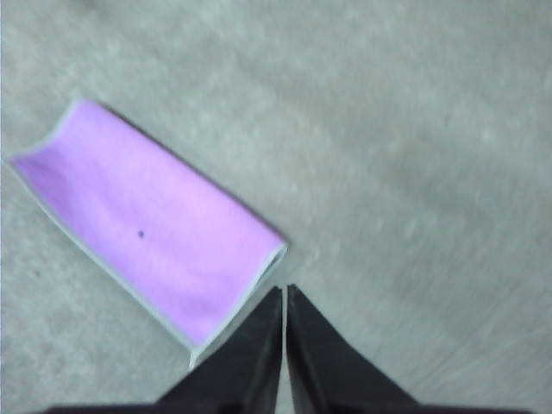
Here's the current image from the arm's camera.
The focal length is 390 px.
how wide would u say the cloth is
(A) 30.8 cm
(B) 18.9 cm
(C) 11.6 cm
(C) 11.6 cm

